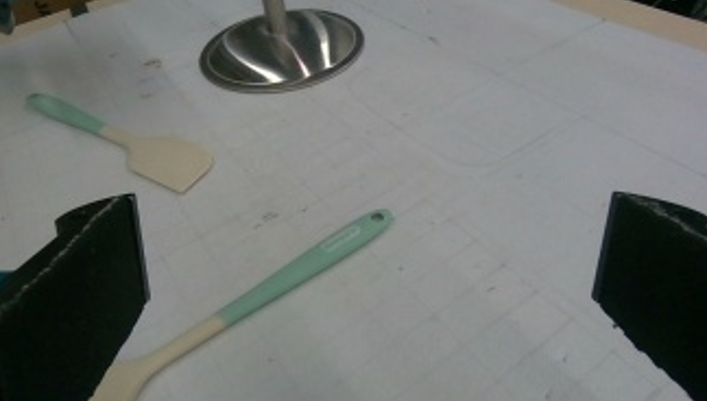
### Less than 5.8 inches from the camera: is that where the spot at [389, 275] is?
Nope

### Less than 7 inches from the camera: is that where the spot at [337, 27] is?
Nope

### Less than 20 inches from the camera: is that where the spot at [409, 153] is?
Yep

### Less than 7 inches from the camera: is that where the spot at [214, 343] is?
Nope

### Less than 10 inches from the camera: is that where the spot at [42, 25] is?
Nope

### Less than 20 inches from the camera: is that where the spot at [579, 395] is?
Yep

